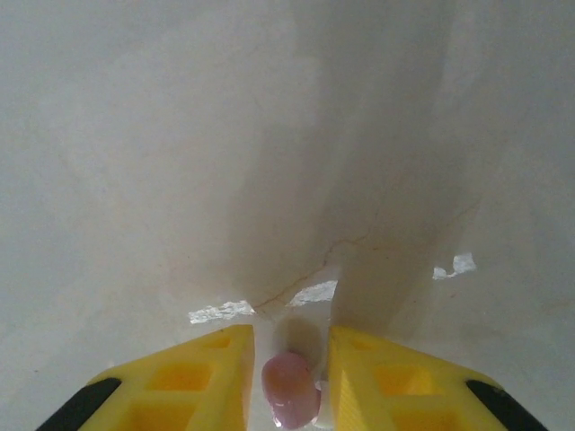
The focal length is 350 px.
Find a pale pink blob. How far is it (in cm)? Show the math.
Location: (290, 391)
Endpoints: (266, 399), (312, 381)
Size in pixels = sqrt((312 - 266)**2 + (399 - 381)**2) = 49 px
True size ~ 1.3 cm
Depth = focal length * true size / size in pixels = 350 * 1.3 / 49 = 9.3 cm
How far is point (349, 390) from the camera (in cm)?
6.6
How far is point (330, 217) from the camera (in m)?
0.082
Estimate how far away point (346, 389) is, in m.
0.068
